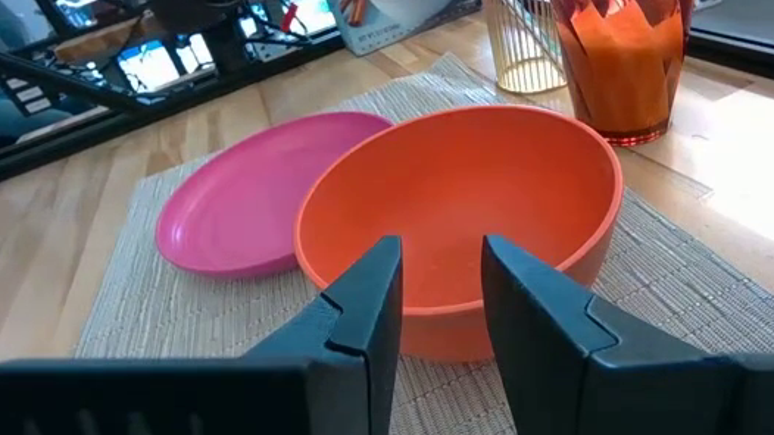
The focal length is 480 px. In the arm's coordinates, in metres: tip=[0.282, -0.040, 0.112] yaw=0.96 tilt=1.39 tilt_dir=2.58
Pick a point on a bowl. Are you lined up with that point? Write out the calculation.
Bowl: at (502, 169)
Going straight down, the gripper lands: below the picture
Gap right in the picture ≈ 0.026 m
Gap up in the picture ≈ 0.162 m
Picture right, in the arm's axes = (cos(yaw), sin(yaw)) = (cos(0.96), sin(0.96)) = (0.574, 0.819)
Picture up, in the arm's axes = (-sin(yaw), cos(yaw)) = (-0.819, 0.574)
Move = gap right * picture right + gap up * picture up = 0.026 * (0.574, 0.819) + 0.162 * (-0.819, 0.574) = (-0.118, 0.114) m
Target = tip + move = (0.282, -0.040) + (-0.118, 0.114) = (0.164, 0.074) m
Distance to move = sqrt((-0.118)^2 + 0.114^2) = 0.164 m
Lined up (within 0.02 m)? 0.164 >= 0.02, so no
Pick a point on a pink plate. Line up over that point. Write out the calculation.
Pink plate: at (224, 234)
Going straight down, the gripper lands: below the picture
Gap right in the picture ≈ -0.189 m
Gap up in the picture ≈ 0.213 m
Picture right, in the arm's axes = (cos(yaw), sin(yaw)) = (cos(0.96), sin(0.96)) = (0.574, 0.819)
Picture up, in the arm's axes = (-sin(yaw), cos(yaw)) = (-0.819, 0.574)
Move = gap right * picture right + gap up * picture up = -0.189 * (0.574, 0.819) + 0.213 * (-0.819, 0.574) = (-0.283, -0.033) m
Target = tip + move = (0.282, -0.040) + (-0.283, -0.033) = (-0.001, -0.073) m
Distance to move = sqrt((-0.283)^2 + (-0.033)^2) = 0.285 m
Already lined up (within 0.02 m)? 0.285 >= 0.02, so no
